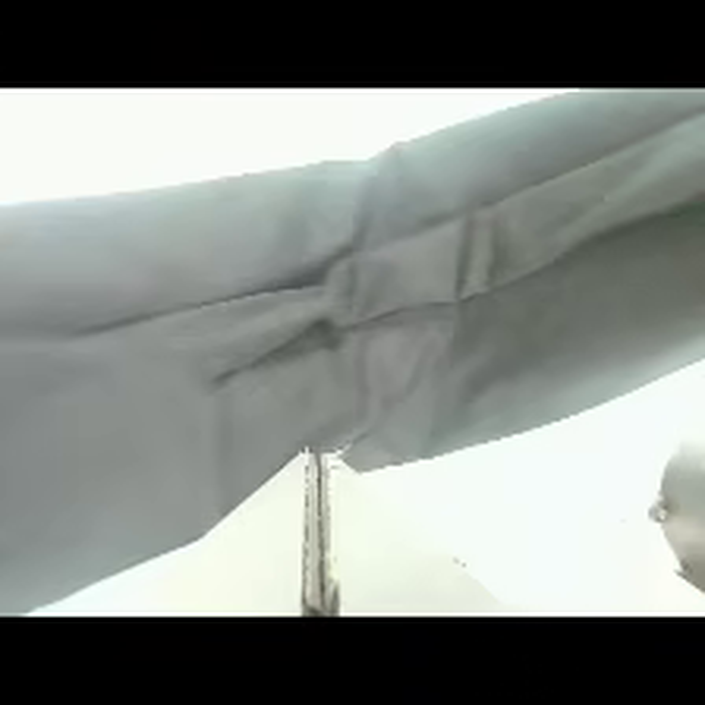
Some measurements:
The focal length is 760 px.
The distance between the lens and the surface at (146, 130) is 14.2 inches.
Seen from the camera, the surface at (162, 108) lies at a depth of 14.3 inches.
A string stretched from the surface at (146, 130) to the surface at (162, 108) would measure 0.5 inches.
